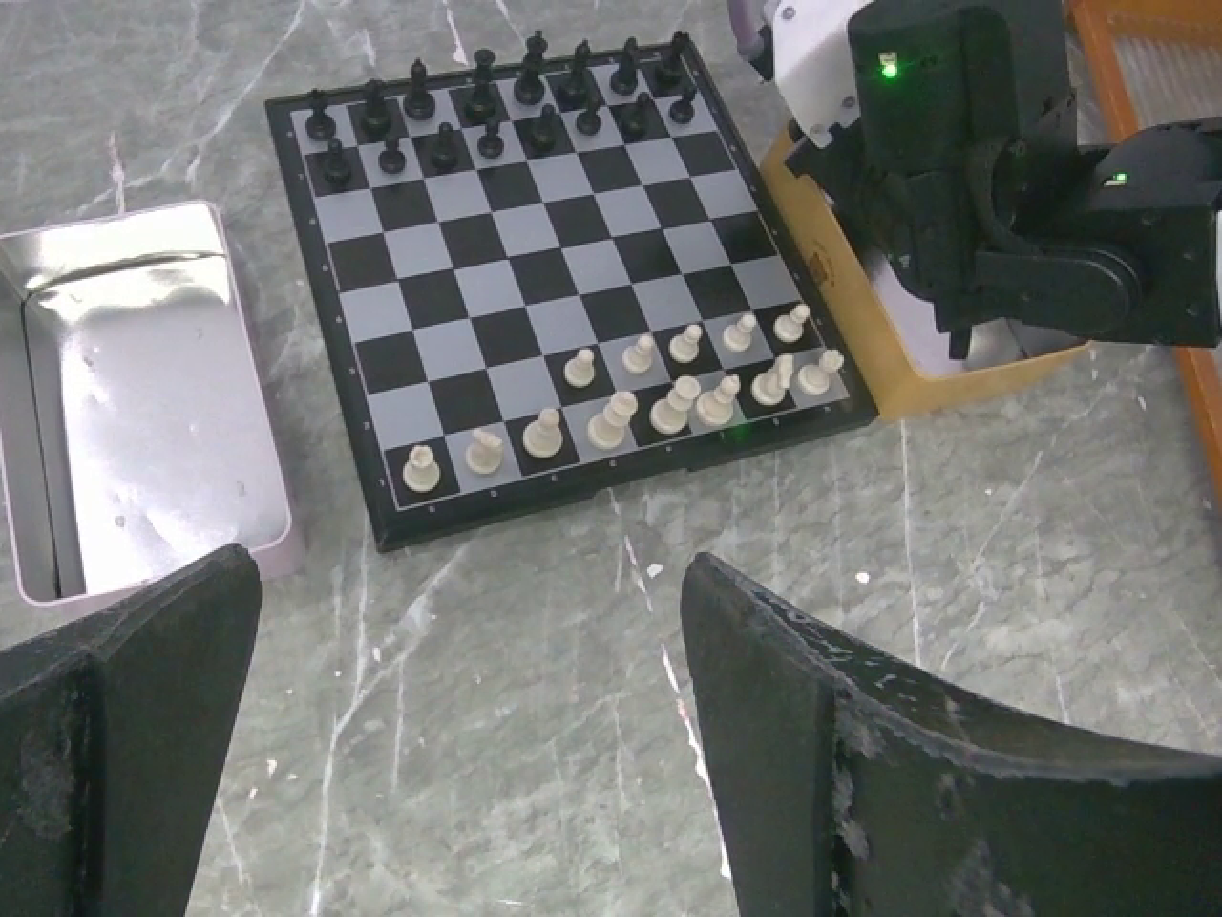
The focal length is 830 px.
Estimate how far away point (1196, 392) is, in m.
0.474
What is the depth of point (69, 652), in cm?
9.2
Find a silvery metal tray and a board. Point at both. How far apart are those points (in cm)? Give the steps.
Silvery metal tray: pixel (130, 405), depth ≈ 42.5 cm
Board: pixel (501, 262), depth ≈ 46.2 cm
Difference in the image plane ≈ 20.9 cm
Depth difference = 46.2 − 42.5 = 3.7 cm
Total distance = √(difference in the image plane² + depth difference²) = √(20.9² + 3.7²) = 21.2 cm
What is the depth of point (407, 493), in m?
0.407
